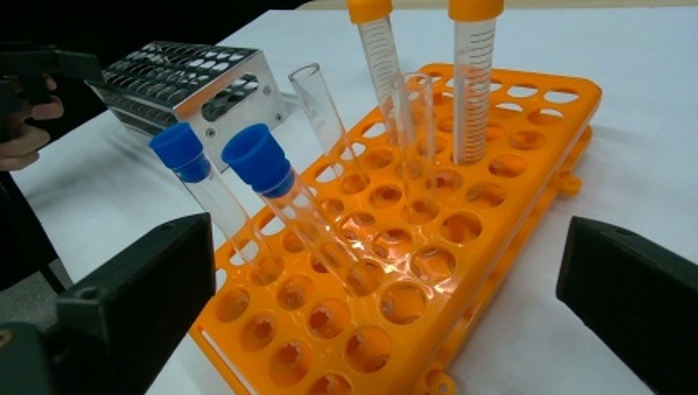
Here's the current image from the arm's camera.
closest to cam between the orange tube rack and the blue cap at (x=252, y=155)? the blue cap
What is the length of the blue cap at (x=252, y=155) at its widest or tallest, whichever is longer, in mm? about 23 millimetres
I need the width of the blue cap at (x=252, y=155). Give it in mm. about 15 millimetres
